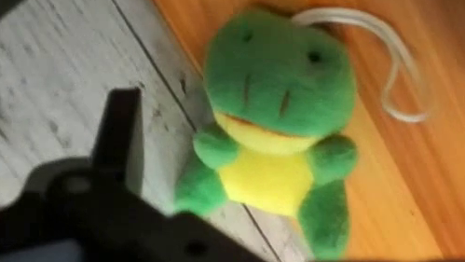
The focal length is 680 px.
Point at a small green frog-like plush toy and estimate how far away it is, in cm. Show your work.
Location: (274, 156)
Edge pixels: (215, 117), (355, 149)
Span in the image = √((355 − 215)² + (149 − 117)²) = 144 px
Real span ≈ 3.7 cm
Distance = focal length × real span ÷ span in the image = 680 × 3.7 ÷ 144 = 17.5 cm
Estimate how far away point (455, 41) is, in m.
0.166
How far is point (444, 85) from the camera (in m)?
0.174
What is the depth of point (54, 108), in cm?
17.6
